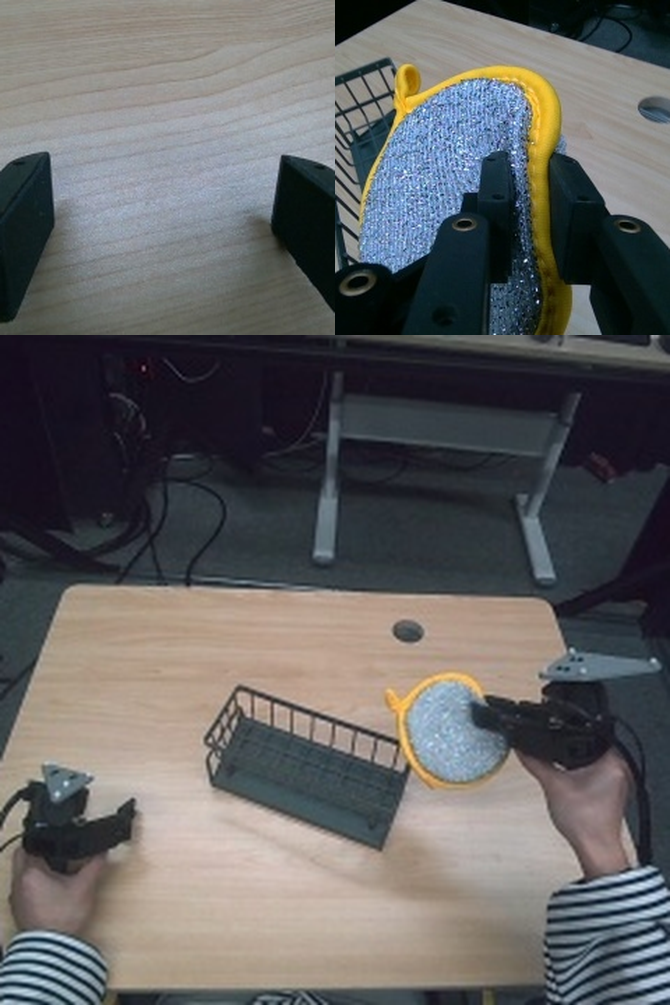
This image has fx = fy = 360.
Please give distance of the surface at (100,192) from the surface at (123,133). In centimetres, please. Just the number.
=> 2.4
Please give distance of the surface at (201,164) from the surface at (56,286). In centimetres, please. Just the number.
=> 6.1
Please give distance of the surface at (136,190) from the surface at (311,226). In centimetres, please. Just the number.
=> 5.4
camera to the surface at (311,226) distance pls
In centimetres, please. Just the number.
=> 8.3
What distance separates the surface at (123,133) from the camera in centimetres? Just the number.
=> 12.6
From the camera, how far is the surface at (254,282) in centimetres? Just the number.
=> 10.7
